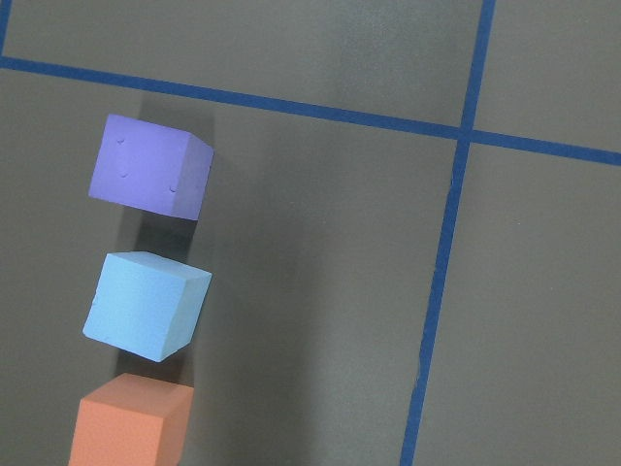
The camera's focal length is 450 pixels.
Is the surface at (424, 252) out past 20 cm from the camera? (Y/N)
Answer: Y.
Would you say the surface at (12, 281) lies more than 77 cm from where the camera is? (Y/N)
Answer: N.
Tell me the distance from the viewpoint to the surface at (350, 106). Give it in centimeters.
Answer: Its depth is about 36.5 cm.
Not the pixel distance, the real one: how far is the surface at (12, 281) from the surface at (22, 321)? Give it in centimeters.
Answer: About 3.6 cm.
Range to the surface at (469, 216)? Give it in centimeters.
Answer: Maybe 35.7 cm.
distance from camera to the surface at (537, 37)? Give it in centimeters.
Answer: Estimated at 35.6 cm.
